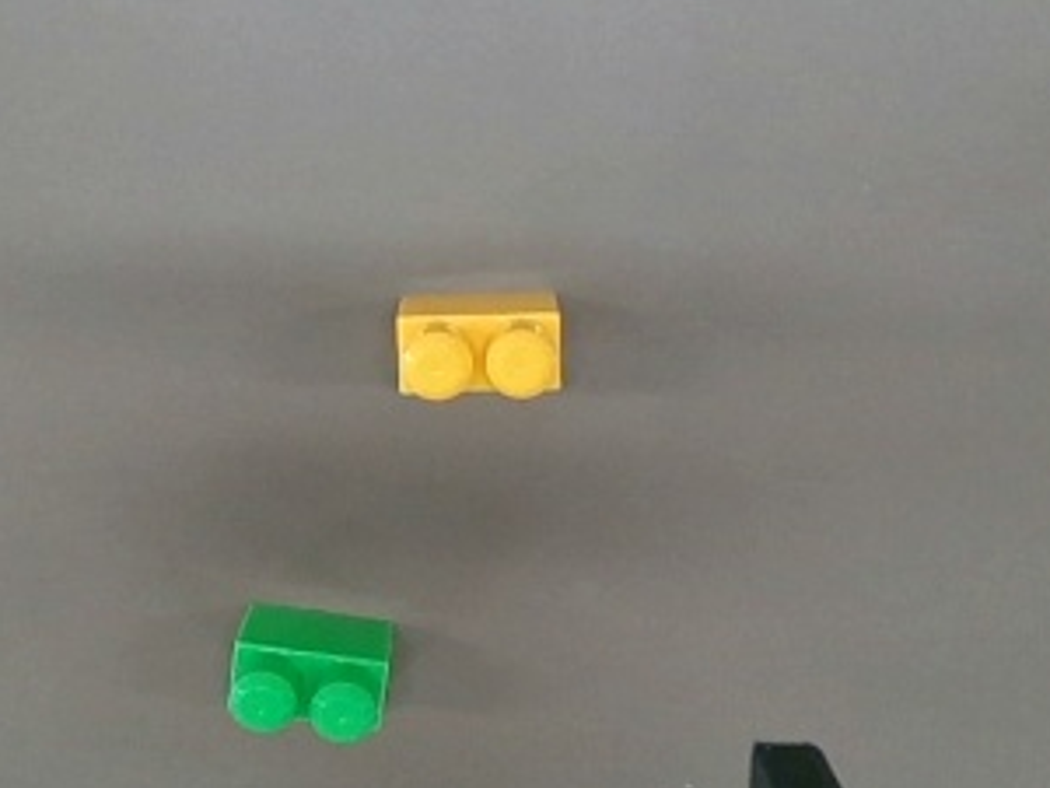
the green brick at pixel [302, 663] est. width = 0.04 m
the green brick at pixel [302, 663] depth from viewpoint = 0.53 m
